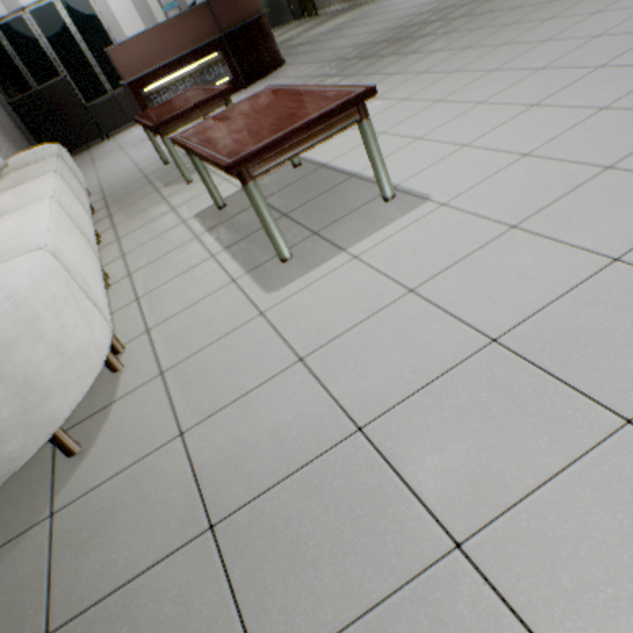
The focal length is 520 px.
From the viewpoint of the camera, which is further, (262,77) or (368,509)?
(262,77)

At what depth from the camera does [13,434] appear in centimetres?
179

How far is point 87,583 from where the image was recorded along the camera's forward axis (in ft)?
4.76

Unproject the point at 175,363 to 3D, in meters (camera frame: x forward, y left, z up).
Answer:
(2.32, 0.60, -0.22)

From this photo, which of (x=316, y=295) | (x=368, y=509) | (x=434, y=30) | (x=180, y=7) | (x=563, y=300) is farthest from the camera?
(x=180, y=7)

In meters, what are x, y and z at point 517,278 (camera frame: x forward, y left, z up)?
(1.80, -0.70, 0.12)

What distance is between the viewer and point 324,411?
1641mm

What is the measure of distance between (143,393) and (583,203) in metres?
1.92

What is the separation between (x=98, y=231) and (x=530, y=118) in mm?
3718

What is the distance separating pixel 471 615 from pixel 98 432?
65.0 inches

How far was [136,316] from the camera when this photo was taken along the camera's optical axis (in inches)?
116

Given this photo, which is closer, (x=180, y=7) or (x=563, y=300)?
(x=563, y=300)

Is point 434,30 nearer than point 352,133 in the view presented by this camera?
No

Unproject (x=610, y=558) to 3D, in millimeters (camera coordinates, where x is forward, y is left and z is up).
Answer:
(917, -571, -469)

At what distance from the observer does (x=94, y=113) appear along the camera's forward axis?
10.8 meters

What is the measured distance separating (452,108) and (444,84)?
0.74m

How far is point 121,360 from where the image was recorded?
8.44 ft

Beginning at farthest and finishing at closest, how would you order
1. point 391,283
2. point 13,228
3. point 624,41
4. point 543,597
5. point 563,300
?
point 624,41, point 13,228, point 391,283, point 563,300, point 543,597

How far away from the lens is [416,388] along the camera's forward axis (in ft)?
5.09

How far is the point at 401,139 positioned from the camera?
361cm

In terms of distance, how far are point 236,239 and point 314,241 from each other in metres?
0.70

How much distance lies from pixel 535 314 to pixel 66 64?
11.1m

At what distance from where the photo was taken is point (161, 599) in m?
1.29
